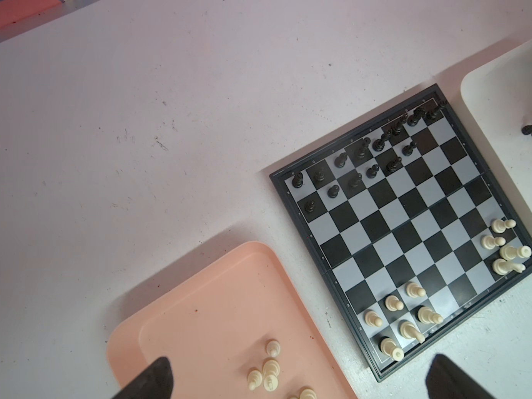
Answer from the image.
Using clock directions with 12 straight ahead, is the black pawn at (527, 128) nearer 9 o'clock or 3 o'clock for someone in front of the camera facing it? 9 o'clock
Would the right arm have the shorter reach to the black pawn, if arms stood at the photo's left and right edges? yes
